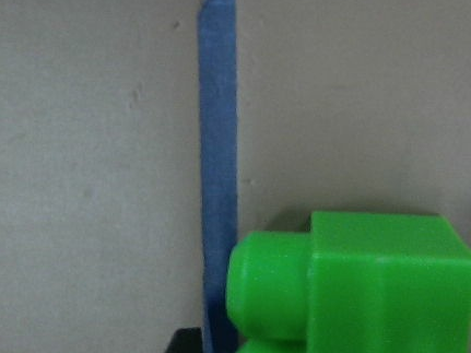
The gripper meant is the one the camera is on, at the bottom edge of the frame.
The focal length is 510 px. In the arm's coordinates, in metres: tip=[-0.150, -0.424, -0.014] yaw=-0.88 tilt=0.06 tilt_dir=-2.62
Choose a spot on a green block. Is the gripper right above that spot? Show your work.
Green block: at (353, 310)
Going straight down, the gripper lands at: (335, 343)
Gap right in the picture ≈ 0.002 m
Gap up in the picture ≈ 0.031 m
Picture right, in the arm's axes = (cos(yaw), sin(yaw)) = (cos(-0.88), sin(-0.88)) = (0.637, -0.771)
Picture up, in the arm's axes = (-sin(yaw), cos(yaw)) = (0.771, 0.637)
Move = gap right × picture right + gap up × picture up = 0.002 × (0.637, -0.771) + 0.031 × (0.771, 0.637) = (0.025, 0.018) m
Goal = tip + move = (-0.150, -0.424) + (0.025, 0.018) = (-0.125, -0.406) m
Distance to move = √(0.025² + 0.018²) = 0.031 m
Lined up (within 0.02 m)? 0.031 ≥ 0.02, so no
